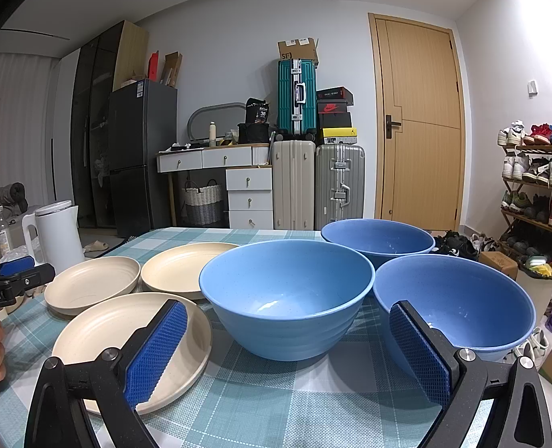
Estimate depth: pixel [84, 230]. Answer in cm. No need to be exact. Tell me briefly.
The range from the camera to pixel [84, 230] is 252 centimeters.
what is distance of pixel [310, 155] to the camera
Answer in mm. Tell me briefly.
From the lens, pixel [310, 155] is about 1787 millimeters away.
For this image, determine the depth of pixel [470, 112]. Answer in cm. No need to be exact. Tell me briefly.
From the lens, pixel [470, 112] is about 189 centimeters away.
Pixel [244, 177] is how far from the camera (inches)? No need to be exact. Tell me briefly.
In camera coordinates, pixel [244, 177] has a depth of 76 inches.
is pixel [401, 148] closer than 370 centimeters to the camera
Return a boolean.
True
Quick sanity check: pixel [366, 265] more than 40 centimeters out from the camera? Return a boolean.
False
